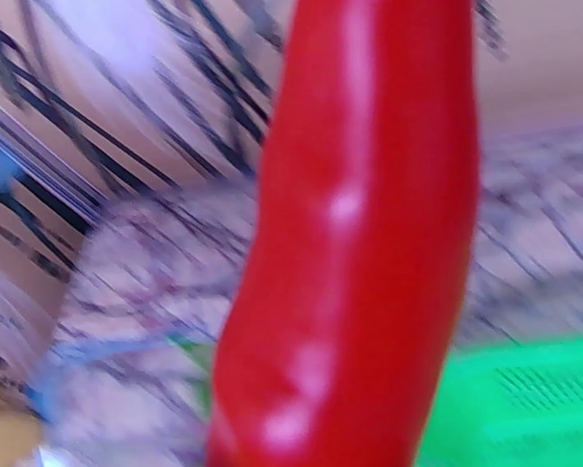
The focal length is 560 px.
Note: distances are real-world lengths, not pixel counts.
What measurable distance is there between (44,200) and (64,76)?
0.823ft

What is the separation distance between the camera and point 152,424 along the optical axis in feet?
1.78

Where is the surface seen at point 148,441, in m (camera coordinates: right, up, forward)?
(-0.147, -0.218, 0.532)

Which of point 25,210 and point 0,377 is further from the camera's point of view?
point 25,210

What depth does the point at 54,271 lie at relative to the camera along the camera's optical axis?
779 mm

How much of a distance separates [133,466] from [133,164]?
401mm

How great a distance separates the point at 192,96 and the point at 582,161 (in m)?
0.41

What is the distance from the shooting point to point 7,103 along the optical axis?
0.66 meters

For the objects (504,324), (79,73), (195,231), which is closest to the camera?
(504,324)

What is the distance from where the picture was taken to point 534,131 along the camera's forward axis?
0.50m

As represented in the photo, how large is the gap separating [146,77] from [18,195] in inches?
12.16

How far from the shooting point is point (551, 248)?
1.420 feet

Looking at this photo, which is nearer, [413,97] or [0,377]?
[413,97]

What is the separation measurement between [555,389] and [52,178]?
715 mm

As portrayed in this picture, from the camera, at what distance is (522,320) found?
0.42 meters

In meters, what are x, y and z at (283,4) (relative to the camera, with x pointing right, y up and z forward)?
(-0.007, 0.198, 0.455)

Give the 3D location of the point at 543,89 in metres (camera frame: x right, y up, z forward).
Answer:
(0.242, 0.133, 0.477)

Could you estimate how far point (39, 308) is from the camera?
747 millimetres

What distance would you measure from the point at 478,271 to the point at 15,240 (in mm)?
614

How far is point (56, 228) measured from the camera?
2.592ft

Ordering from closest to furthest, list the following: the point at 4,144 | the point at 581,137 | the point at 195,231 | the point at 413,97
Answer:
1. the point at 413,97
2. the point at 581,137
3. the point at 195,231
4. the point at 4,144

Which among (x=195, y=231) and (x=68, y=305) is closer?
(x=195, y=231)

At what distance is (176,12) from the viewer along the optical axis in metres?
0.48
